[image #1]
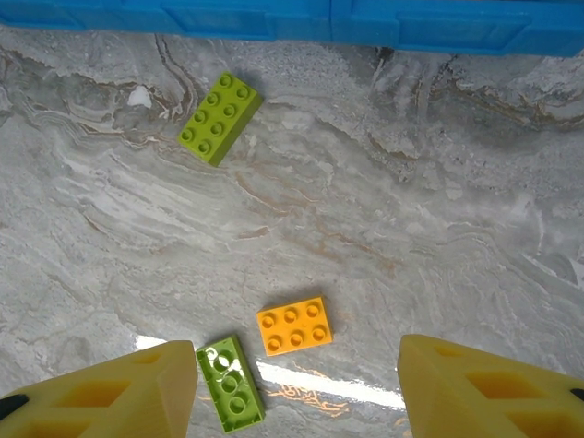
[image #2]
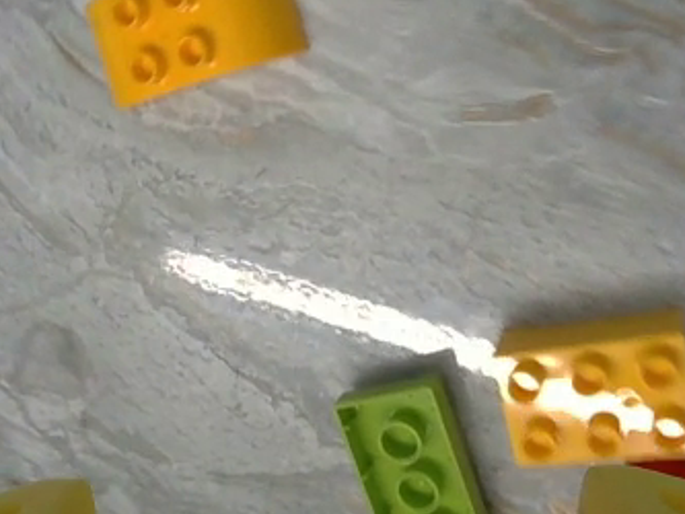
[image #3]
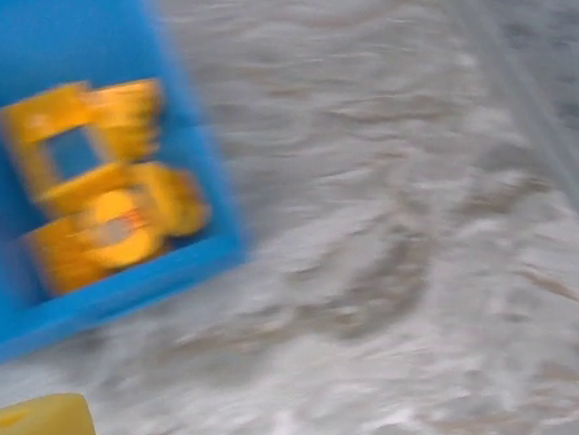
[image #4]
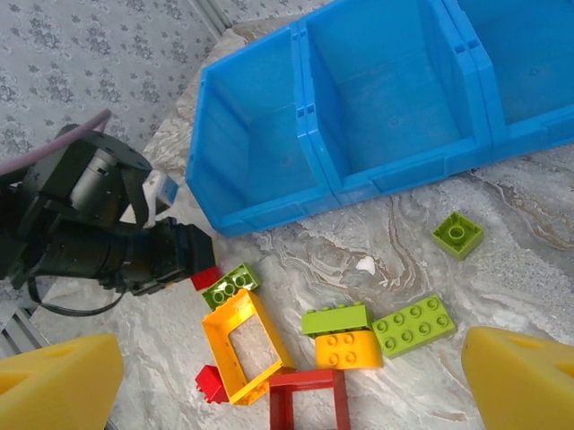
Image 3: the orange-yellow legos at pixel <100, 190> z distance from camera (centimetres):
39.1
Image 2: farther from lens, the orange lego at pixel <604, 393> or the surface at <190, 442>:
surface at <190, 442>
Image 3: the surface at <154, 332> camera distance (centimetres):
37.2
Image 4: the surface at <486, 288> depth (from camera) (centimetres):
30.6
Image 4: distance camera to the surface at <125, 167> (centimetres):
27.7
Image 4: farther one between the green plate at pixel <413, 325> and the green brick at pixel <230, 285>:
green brick
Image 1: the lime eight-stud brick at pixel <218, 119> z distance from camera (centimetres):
26.4
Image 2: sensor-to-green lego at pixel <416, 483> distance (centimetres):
24.1
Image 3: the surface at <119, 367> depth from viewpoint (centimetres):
36.2
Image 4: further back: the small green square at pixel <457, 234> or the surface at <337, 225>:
surface at <337, 225>
